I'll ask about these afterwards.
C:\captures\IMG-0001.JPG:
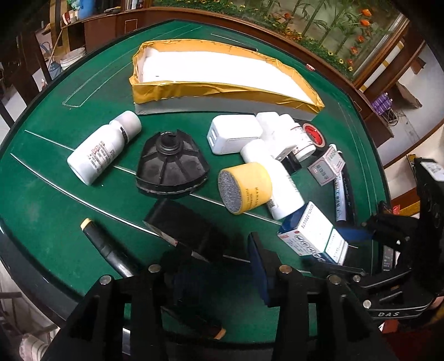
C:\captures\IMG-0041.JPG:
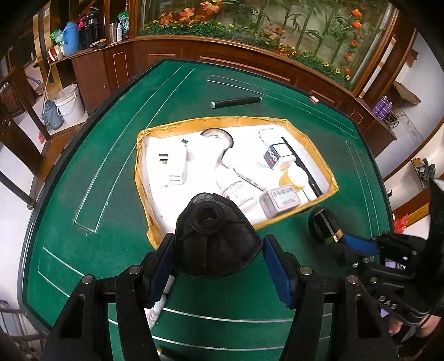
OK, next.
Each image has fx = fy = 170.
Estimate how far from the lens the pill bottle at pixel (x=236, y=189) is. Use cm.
21.7 cm

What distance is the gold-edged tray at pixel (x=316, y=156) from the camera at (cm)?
27.3 cm

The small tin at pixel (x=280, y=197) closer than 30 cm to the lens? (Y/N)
Y

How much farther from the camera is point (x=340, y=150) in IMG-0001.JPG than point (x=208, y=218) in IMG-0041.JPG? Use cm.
15.1 cm

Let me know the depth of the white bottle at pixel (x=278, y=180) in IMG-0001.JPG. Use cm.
15.3 cm

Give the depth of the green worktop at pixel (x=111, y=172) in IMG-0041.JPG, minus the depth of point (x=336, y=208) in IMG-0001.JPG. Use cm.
3.7 cm

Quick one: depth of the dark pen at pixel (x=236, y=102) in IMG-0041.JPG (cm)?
36.4 cm

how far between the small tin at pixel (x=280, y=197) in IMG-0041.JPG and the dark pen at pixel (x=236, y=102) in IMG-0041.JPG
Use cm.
26.6 cm

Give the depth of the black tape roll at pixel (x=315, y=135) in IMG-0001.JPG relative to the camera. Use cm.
24.6 cm

